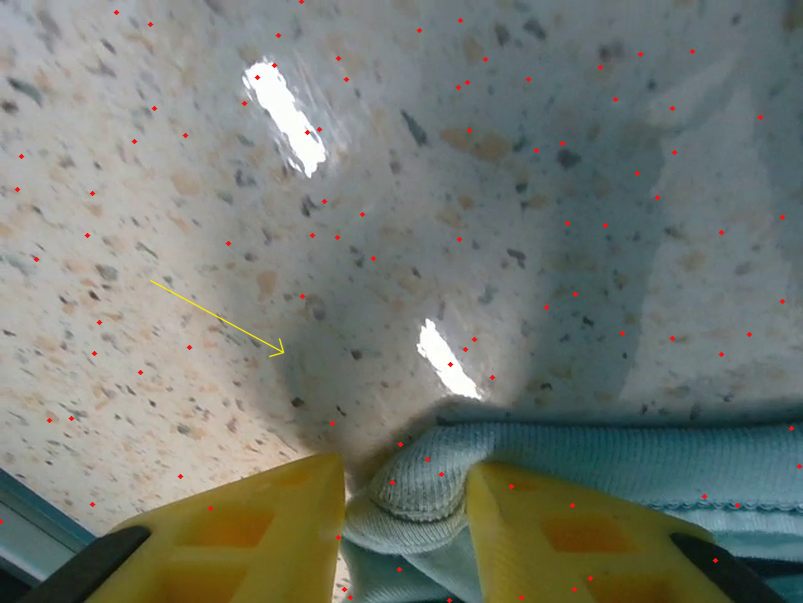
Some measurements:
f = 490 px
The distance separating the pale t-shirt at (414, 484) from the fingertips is 0.8 cm.
